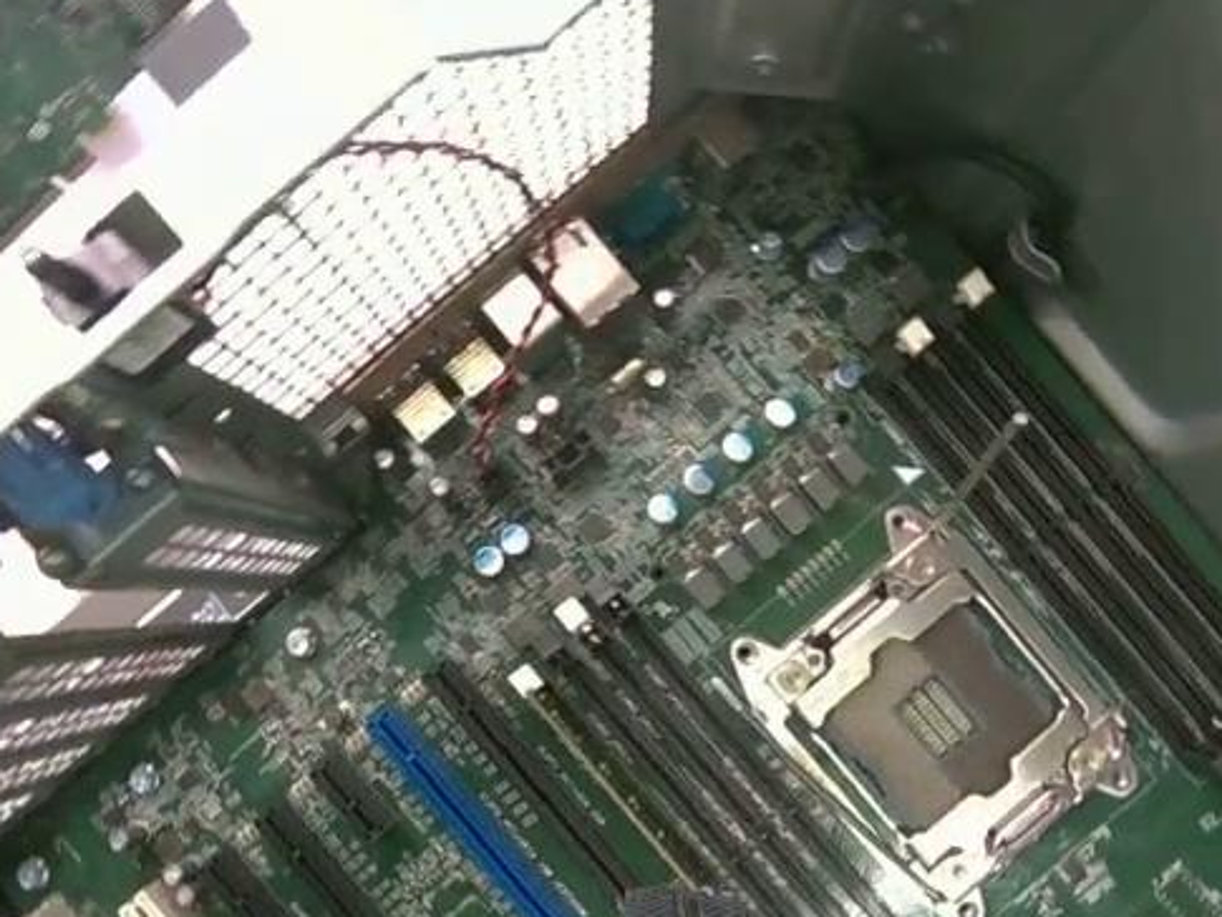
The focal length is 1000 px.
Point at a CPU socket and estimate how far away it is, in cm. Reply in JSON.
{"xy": [930, 704], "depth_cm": 27.4}
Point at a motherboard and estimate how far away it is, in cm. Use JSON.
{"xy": [794, 603], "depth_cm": 27.5}
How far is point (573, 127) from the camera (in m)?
0.212
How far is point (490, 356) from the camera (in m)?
0.261
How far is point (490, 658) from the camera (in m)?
0.275
